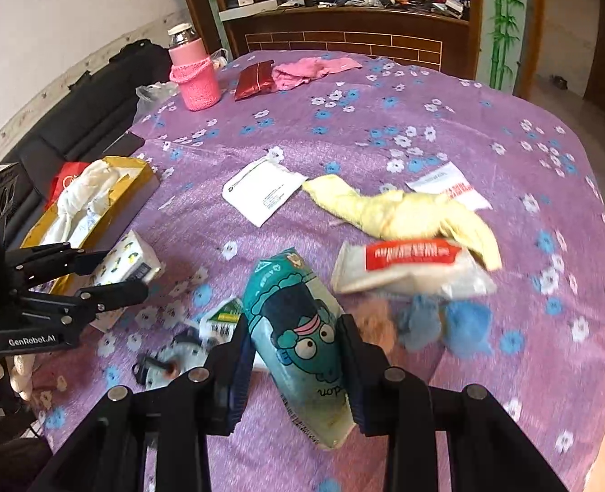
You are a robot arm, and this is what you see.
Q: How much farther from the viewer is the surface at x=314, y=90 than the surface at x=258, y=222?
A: About 168 millimetres.
